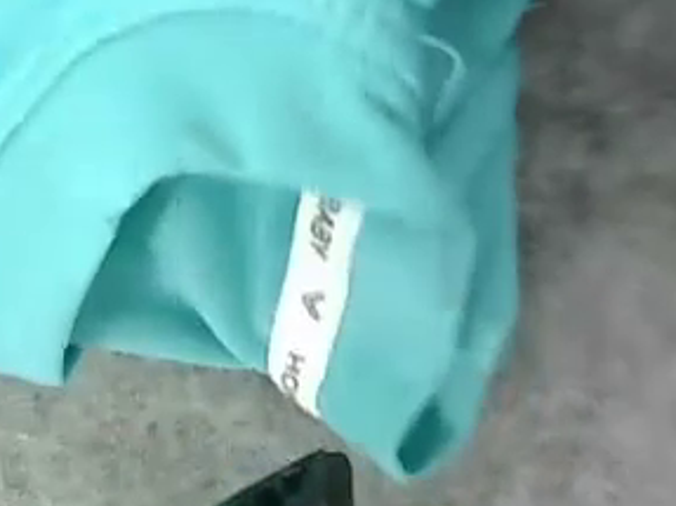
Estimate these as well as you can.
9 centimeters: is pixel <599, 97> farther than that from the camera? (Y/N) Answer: Y
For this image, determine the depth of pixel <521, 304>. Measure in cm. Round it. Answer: 17 centimeters
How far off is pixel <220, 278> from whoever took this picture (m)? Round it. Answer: 0.16 meters
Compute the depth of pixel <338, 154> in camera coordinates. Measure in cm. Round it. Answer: 14 centimeters
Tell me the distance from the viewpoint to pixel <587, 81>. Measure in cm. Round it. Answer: 16 centimeters
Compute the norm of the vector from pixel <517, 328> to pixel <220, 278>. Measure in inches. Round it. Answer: 2 inches
